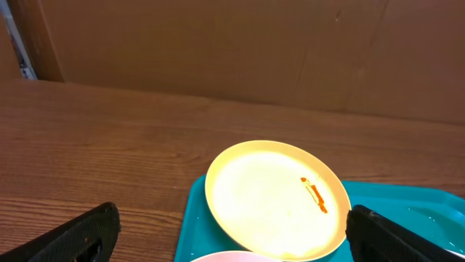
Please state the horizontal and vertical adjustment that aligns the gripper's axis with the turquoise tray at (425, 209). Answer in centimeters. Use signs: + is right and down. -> (27.9, 17.9)
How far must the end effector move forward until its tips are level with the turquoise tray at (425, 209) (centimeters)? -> 18.5
